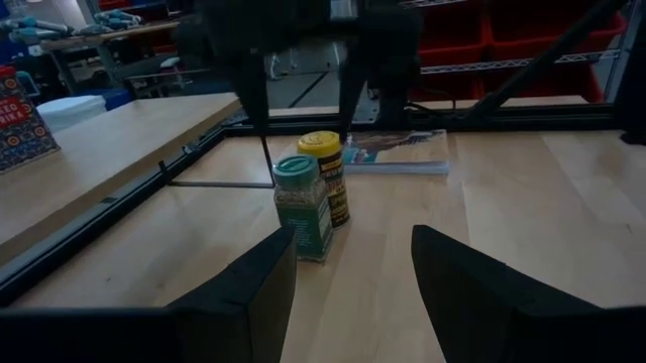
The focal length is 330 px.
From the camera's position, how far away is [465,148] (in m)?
0.523

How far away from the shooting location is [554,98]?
645 mm

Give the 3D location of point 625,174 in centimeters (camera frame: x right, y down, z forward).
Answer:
(37.2, -1.3, 40.1)

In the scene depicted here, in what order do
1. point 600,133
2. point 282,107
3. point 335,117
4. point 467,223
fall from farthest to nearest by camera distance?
point 282,107
point 335,117
point 600,133
point 467,223

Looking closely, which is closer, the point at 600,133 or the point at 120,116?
the point at 120,116

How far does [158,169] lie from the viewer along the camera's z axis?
57.2 cm

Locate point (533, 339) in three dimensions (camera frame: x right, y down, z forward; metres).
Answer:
(0.034, 0.025, 0.053)

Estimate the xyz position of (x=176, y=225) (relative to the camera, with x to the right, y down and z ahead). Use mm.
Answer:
(-205, 55, 447)

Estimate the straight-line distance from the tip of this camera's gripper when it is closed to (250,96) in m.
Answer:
0.200

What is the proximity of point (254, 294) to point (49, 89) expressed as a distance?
418.1 centimetres

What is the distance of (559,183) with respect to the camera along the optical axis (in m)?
0.406

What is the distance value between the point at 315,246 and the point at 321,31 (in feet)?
0.661

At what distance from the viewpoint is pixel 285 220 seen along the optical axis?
327 mm

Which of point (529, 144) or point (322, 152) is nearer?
point (322, 152)

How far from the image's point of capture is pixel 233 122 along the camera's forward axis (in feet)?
2.433

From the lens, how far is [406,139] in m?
0.555

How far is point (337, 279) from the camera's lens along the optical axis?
0.322m

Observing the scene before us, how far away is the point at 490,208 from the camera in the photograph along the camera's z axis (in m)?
0.384

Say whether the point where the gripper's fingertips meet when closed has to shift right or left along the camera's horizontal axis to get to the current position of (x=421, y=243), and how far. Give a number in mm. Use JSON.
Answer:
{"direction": "right", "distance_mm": 18}

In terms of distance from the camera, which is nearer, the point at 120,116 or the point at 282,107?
the point at 120,116

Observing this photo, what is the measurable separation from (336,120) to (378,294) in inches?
17.66

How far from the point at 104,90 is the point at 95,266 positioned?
328.4cm

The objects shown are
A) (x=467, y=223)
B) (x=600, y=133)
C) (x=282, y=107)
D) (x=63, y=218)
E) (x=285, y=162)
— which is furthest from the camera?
(x=282, y=107)

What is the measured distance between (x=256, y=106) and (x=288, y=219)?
0.372ft

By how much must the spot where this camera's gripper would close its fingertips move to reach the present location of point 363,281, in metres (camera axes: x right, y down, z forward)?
(0.027, 0.074, 0.206)

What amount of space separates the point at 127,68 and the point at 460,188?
3.563 meters

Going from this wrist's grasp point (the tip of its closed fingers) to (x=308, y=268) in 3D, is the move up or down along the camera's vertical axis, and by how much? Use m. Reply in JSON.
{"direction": "down", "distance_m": 0.068}
